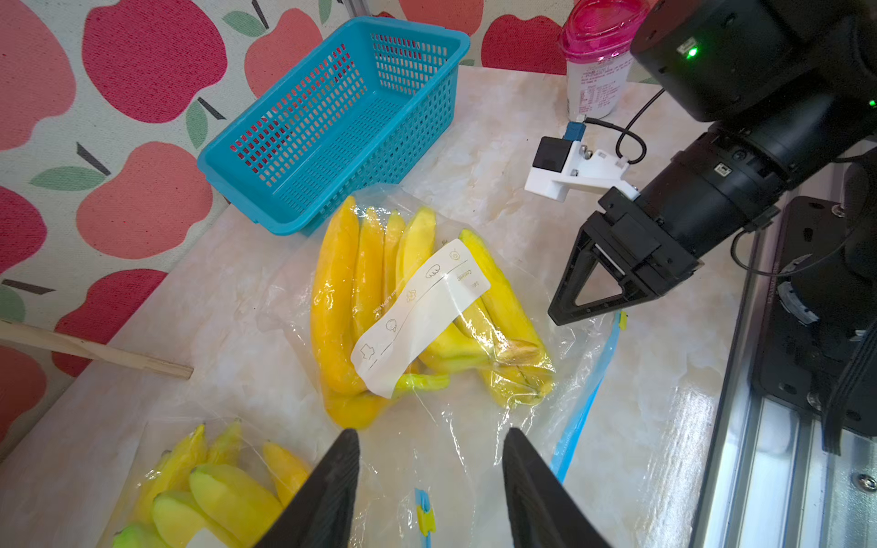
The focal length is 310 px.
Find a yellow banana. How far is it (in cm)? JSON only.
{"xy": [336, 263], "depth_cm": 28.6}
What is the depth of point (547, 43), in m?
0.52
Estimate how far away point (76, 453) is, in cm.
39.0
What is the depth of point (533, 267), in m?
0.35
